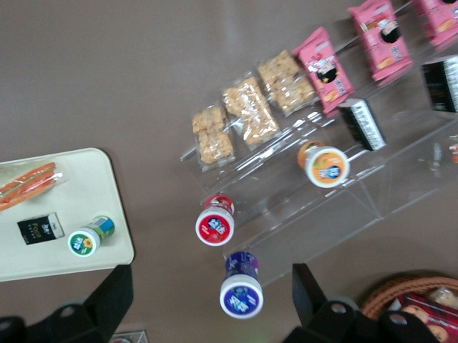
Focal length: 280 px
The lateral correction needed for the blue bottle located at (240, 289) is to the right.
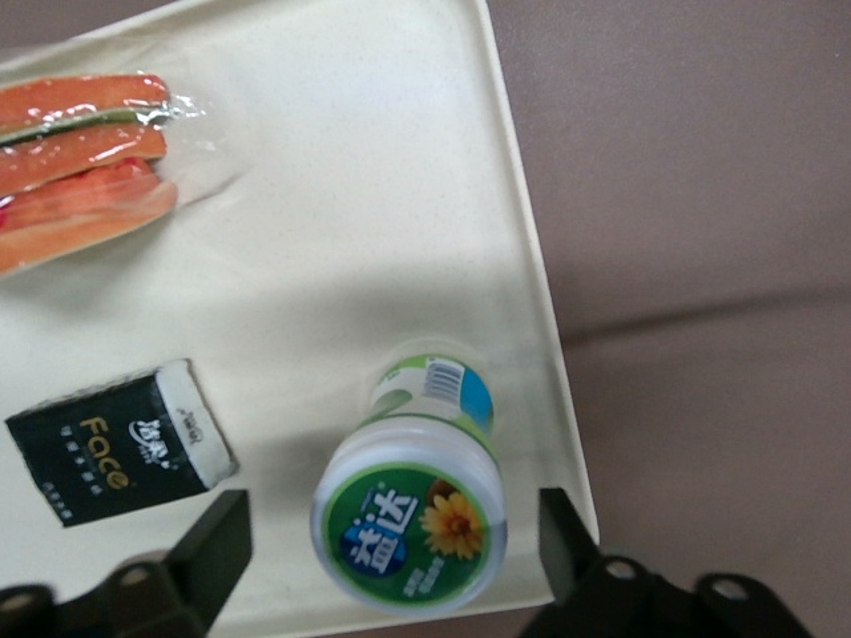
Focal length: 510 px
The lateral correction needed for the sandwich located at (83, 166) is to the left.
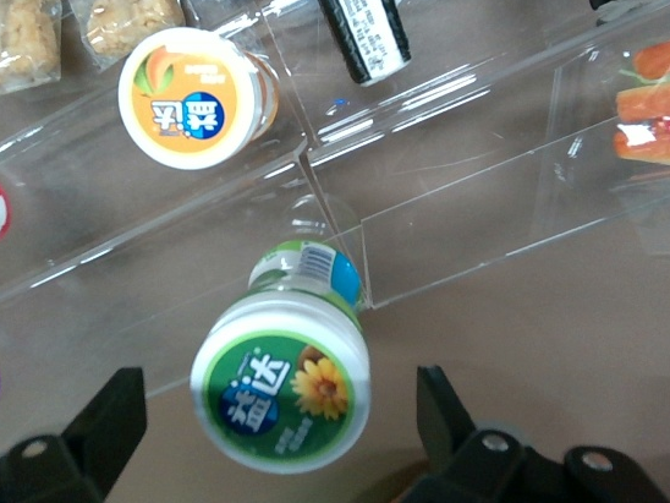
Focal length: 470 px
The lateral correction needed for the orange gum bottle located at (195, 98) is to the left.
